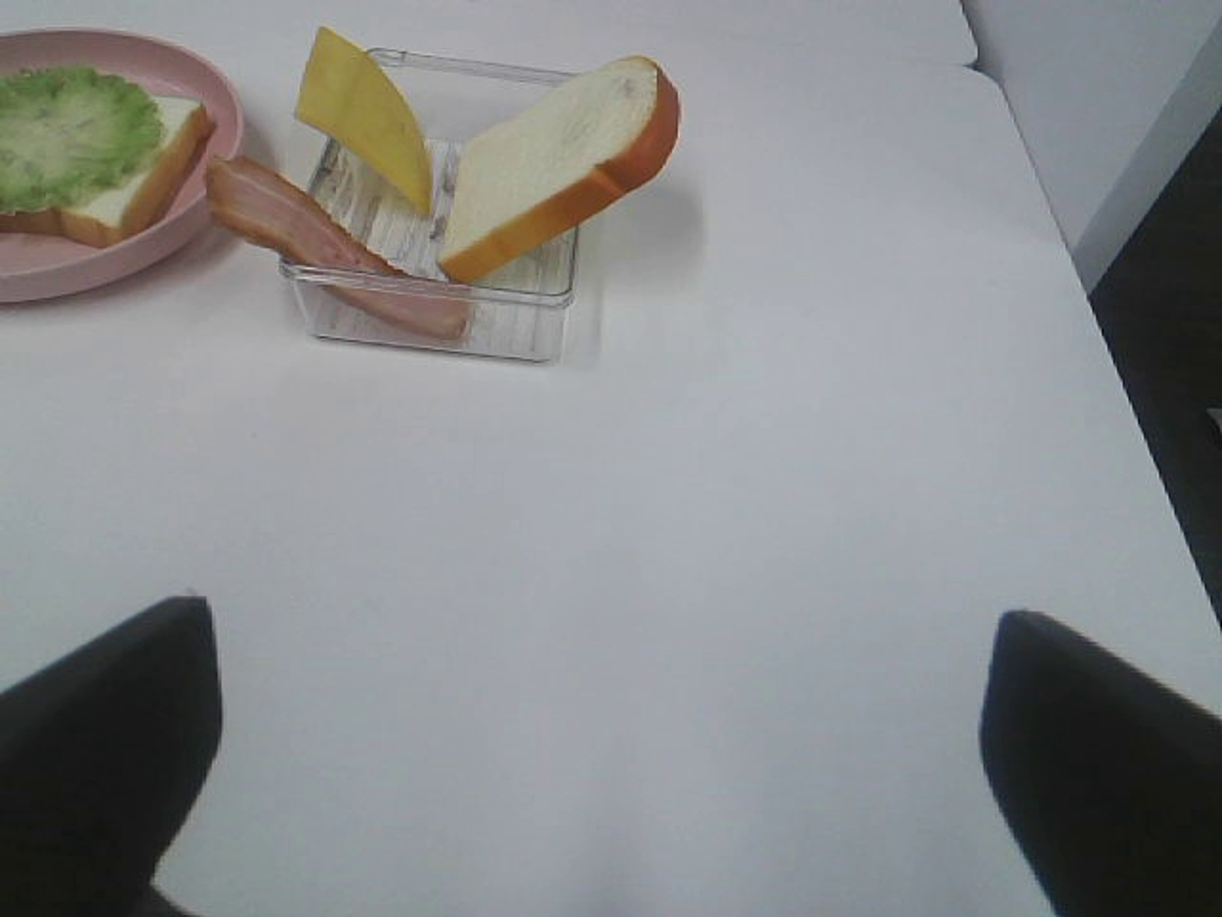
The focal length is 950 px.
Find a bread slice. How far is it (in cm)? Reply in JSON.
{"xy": [600, 134], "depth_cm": 44.4}
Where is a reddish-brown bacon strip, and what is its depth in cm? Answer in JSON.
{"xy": [264, 209], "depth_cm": 41.5}
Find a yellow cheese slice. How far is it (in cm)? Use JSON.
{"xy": [350, 100], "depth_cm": 49.1}
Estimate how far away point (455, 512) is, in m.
0.402
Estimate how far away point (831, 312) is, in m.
0.497
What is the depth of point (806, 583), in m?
0.394
